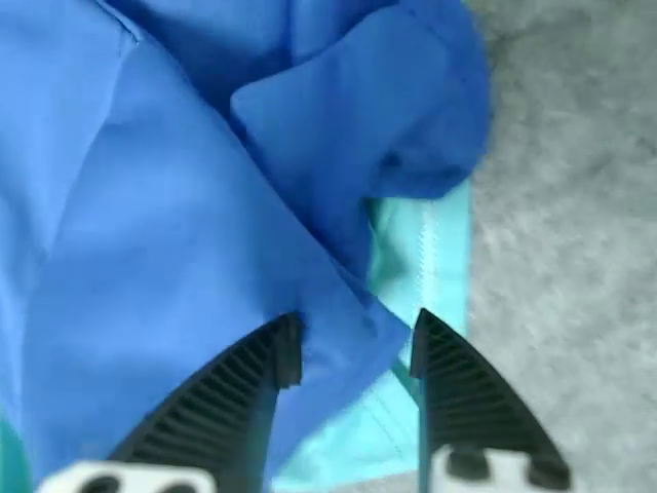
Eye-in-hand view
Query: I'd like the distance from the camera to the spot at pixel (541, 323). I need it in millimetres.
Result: Roughly 176 millimetres from the viewpoint.
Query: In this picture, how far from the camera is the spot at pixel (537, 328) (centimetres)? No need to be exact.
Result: Looks like 18 centimetres.
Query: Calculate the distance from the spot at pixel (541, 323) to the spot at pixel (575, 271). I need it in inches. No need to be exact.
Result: About 1 inch apart.
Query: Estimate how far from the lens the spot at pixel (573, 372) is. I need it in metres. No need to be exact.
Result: It's about 0.19 metres away.
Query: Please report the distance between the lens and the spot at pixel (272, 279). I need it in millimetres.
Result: Roughly 141 millimetres from the viewpoint.
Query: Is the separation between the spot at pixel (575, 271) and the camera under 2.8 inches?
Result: no
